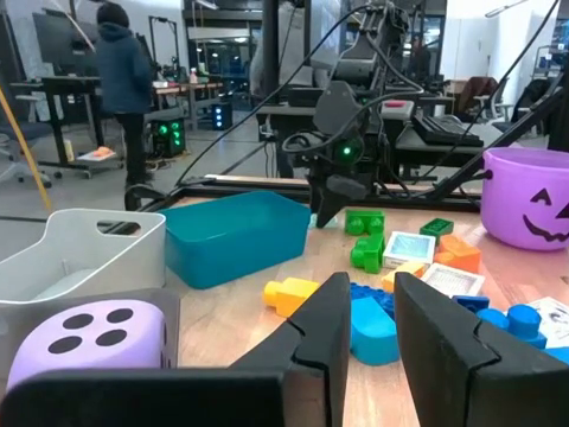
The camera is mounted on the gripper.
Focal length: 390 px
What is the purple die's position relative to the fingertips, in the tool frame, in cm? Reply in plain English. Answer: To bring the fingertips to the purple die, the gripper must move 15.5 cm left, 9.8 cm down and 10.7 cm forward.
